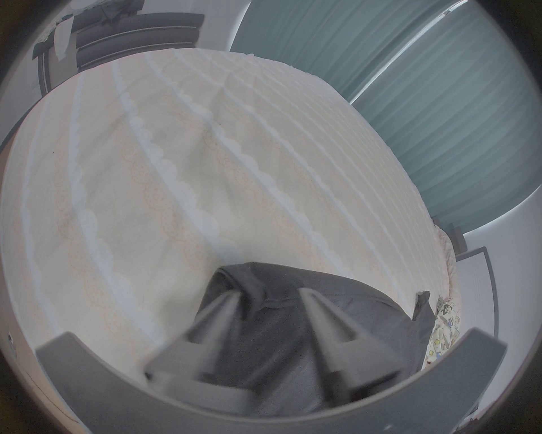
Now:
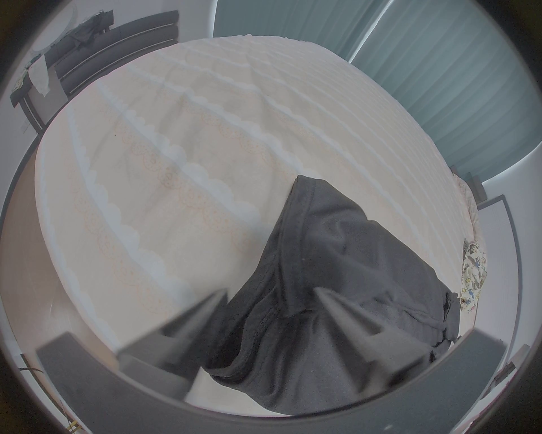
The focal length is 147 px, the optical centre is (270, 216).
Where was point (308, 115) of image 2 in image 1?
[264, 156]
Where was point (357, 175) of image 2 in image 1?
[306, 247]
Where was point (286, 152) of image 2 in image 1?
[201, 211]
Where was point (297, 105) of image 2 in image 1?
[255, 141]
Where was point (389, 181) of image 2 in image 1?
[355, 251]
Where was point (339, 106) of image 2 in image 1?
[315, 147]
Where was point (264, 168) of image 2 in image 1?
[160, 234]
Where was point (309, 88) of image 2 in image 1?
[285, 122]
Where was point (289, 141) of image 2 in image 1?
[214, 194]
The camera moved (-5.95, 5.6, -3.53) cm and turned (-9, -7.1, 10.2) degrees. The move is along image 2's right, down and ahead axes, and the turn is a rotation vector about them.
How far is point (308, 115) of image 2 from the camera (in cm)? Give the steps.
Match in image 1: (264, 156)
Lens distortion: too large to triangulate
Depth by eye ≈ 19.0 cm
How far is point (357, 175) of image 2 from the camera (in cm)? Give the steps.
Match in image 1: (306, 247)
Lens distortion: too large to triangulate
Depth by eye ≈ 17.7 cm
